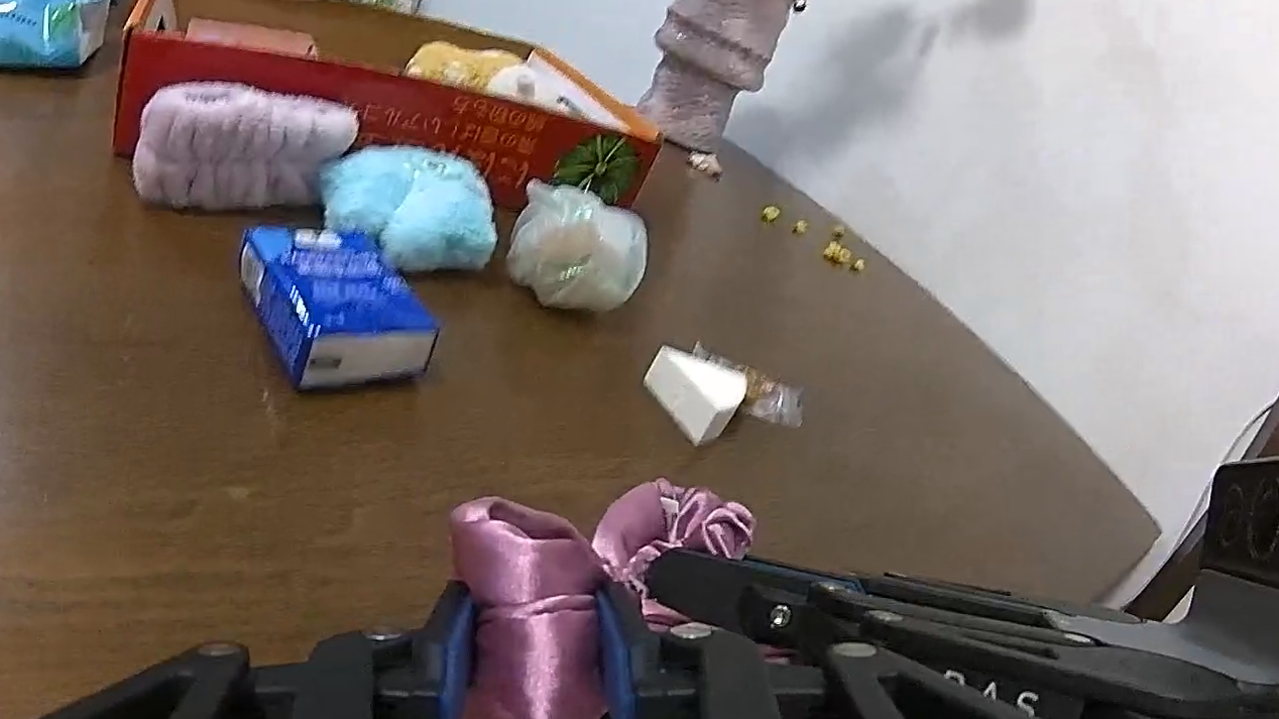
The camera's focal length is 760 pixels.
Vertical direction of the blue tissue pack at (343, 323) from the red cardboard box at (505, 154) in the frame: down
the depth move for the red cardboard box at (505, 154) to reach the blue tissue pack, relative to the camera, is closer
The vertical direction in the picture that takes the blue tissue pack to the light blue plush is up.
